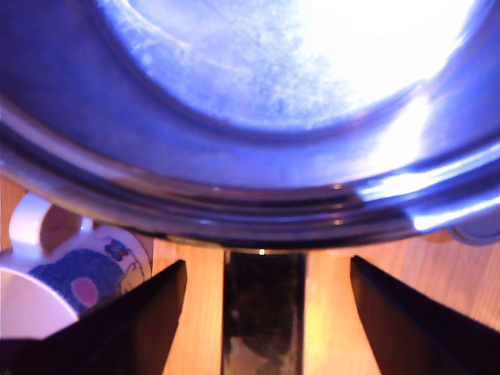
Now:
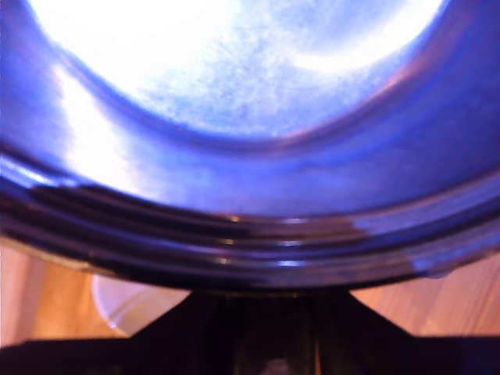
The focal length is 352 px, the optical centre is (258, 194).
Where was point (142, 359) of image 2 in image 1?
on the gripper
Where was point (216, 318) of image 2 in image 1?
on the gripper
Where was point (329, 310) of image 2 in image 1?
on the gripper
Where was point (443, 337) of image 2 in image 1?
on the gripper
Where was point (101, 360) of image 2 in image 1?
on the gripper
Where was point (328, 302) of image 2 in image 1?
on the gripper
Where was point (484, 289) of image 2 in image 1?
out of view
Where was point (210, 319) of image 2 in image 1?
on the gripper
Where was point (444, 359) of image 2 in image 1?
on the gripper
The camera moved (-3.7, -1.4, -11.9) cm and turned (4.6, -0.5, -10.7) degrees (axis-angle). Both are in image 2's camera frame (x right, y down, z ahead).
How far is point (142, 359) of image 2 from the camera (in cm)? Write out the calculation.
In image 1: it moves with the camera, so can't triangulate
Depth ≈ 5.5 cm
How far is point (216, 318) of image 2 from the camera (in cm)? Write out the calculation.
In image 1: it moves with the camera, so can't triangulate
Depth ≈ 9.6 cm
